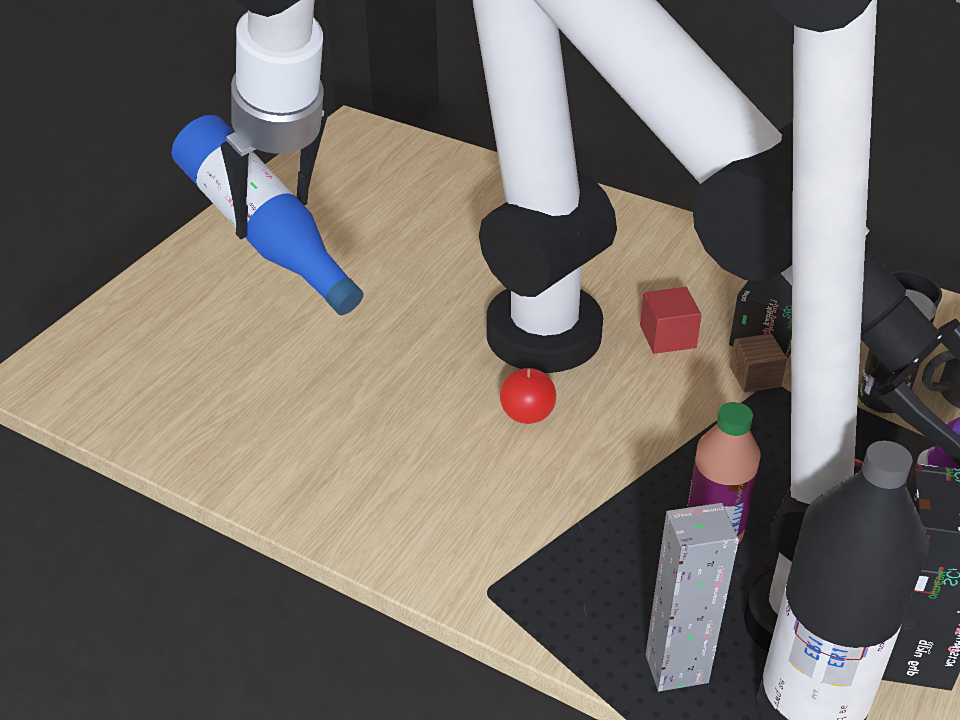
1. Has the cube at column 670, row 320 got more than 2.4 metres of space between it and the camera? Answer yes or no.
No.
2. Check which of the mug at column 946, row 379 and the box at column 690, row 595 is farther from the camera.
The mug.
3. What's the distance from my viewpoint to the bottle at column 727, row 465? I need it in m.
1.085 metres.
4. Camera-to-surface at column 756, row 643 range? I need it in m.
1.073 metres.
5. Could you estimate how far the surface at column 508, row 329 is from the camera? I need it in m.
1.354 metres.
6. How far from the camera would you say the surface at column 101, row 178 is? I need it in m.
2.823 metres.
